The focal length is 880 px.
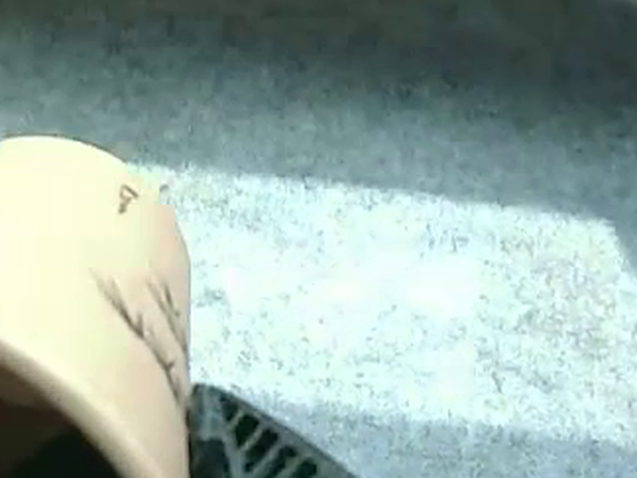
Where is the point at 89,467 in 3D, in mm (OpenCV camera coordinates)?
(-27, 27, 104)

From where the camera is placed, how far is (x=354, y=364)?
1.191 ft

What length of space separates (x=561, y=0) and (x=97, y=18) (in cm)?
26.0

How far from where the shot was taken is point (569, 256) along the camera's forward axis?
0.421m

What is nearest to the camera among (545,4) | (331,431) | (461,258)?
(331,431)

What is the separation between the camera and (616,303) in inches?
16.34

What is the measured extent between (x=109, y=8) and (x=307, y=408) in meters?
0.213

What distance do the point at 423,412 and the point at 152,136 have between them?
0.544 ft

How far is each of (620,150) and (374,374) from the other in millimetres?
192

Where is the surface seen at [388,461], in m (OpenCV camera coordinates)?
(0.027, 0.086, 0.347)

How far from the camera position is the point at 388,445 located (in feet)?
1.149

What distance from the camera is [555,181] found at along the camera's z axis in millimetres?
441

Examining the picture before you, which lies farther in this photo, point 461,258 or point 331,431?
point 461,258

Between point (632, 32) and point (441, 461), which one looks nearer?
point (441, 461)

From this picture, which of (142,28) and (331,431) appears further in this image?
(142,28)

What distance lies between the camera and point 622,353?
40.3cm

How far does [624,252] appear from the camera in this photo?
0.431m

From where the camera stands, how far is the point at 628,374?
0.397 m

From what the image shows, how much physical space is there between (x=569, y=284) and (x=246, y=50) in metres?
0.186

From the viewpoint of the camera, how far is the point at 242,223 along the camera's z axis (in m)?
0.381

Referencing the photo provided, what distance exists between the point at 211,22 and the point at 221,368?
180 millimetres

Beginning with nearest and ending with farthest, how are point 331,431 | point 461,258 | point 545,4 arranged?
point 331,431 < point 461,258 < point 545,4

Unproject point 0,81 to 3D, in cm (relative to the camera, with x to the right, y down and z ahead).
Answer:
(-14.0, -7.0, 38.2)
